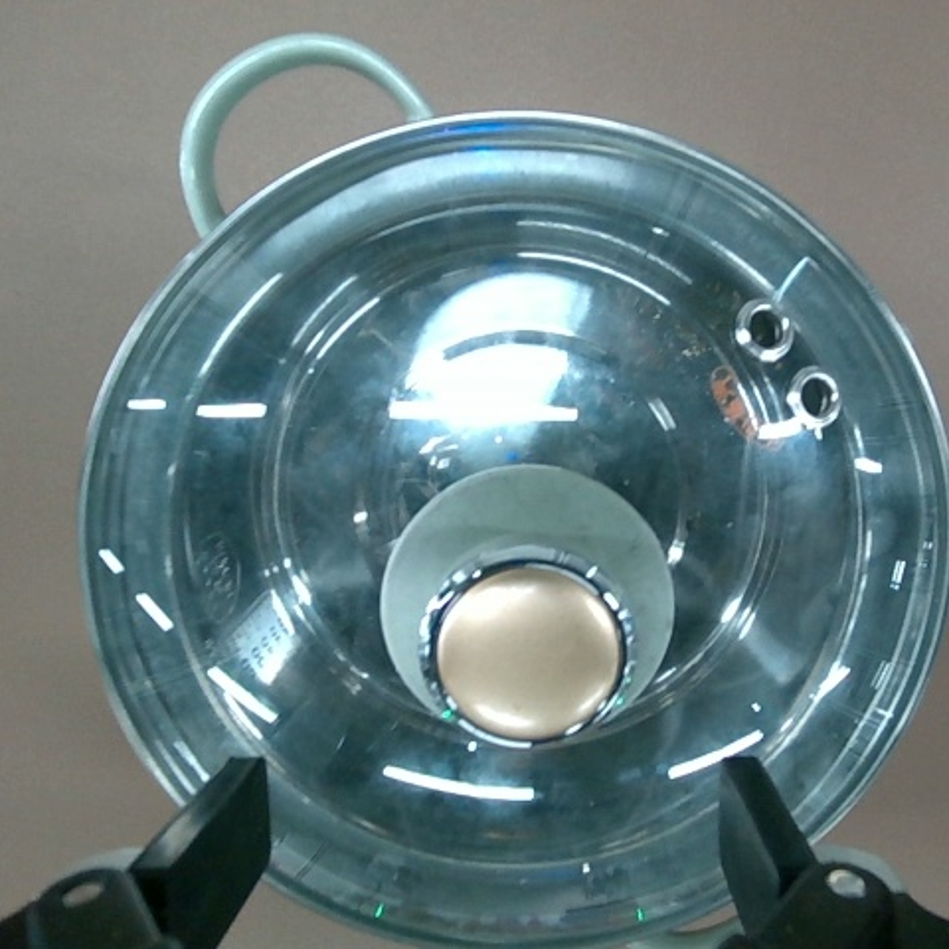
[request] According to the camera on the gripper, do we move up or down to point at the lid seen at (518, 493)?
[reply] up
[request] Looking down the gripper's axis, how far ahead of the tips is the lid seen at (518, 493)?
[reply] 2.1 centimetres
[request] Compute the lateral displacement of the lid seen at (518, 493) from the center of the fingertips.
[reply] 0.4 centimetres right
